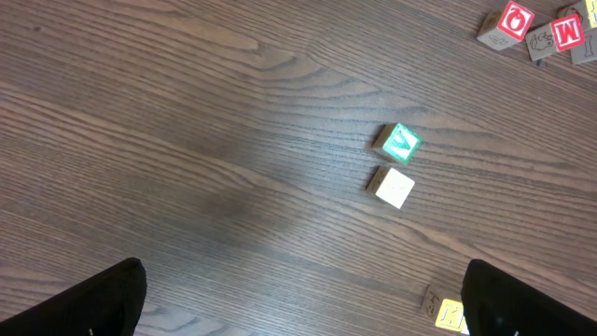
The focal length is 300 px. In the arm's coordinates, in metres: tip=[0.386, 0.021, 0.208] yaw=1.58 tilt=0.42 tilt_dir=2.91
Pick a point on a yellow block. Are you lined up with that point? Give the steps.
Yellow block: at (451, 321)
Going straight down, the gripper lands at: (275, 192)
Error right in the picture ≈ 0.177 m
Error up in the picture ≈ -0.129 m
Picture right, in the arm's axes = (cos(yaw), sin(yaw)) = (cos(1.58), sin(1.58)) = (-0.009, 1.000)
Picture up, in the arm's axes = (-sin(yaw), cos(yaw)) = (-1.000, -0.009)
Move = error right × picture right + error up × picture up = 0.177 × (-0.009, 1.000) + (-0.129) × (-1.000, -0.009) = (0.127, 0.178) m
New position = tip + move = (0.386, 0.021) + (0.127, 0.178) = (0.513, 0.199) m
Distance to move = √(0.127² + 0.178²) = 0.219 m
Lined up (within 0.02 m)? 0.219 ≥ 0.02, so no
